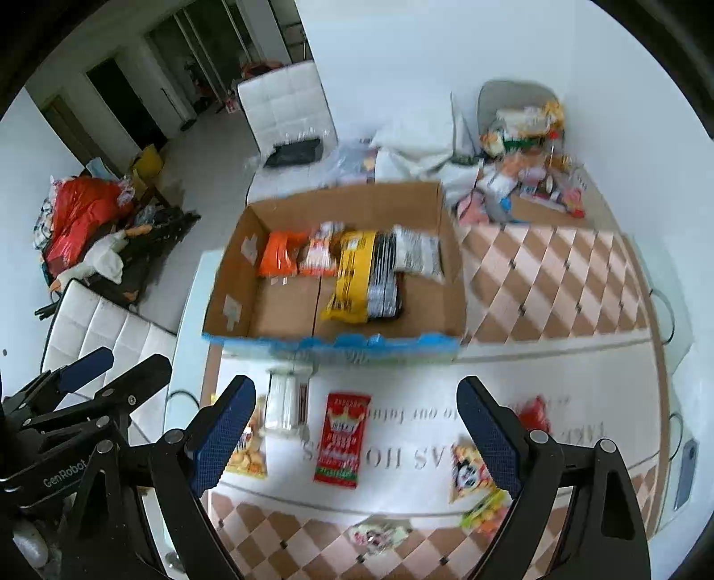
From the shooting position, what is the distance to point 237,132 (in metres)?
2.412

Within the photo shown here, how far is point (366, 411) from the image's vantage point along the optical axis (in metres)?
0.398

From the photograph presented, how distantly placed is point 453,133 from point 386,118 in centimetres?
28.4

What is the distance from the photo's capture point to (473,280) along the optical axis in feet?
1.496

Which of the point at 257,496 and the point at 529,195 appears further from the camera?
the point at 529,195

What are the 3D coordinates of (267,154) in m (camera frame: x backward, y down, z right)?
(-1.277, -0.793, -0.481)

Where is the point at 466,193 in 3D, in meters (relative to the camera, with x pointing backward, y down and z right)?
(-1.009, -0.444, 0.447)

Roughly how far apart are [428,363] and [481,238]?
0.268m

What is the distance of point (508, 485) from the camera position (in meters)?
0.063

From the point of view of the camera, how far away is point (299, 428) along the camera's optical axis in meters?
0.402

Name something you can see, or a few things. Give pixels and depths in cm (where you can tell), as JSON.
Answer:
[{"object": "yellow snack bag", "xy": [248, 451], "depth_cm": 39.1}, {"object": "cartoon-print bag", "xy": [472, 482], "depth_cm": 30.0}, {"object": "white pack", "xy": [283, 401], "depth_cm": 41.7}, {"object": "open cardboard box", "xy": [451, 250], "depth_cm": 38.8}, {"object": "phone", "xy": [684, 472]}, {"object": "red packet", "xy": [342, 439], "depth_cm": 38.5}]

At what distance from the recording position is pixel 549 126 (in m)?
0.710

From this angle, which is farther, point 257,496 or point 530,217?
point 530,217

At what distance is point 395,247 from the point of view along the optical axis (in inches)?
17.64

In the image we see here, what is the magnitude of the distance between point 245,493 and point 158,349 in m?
0.706

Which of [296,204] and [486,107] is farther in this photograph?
[486,107]

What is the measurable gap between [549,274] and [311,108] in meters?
1.203

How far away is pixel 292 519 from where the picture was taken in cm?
33.5
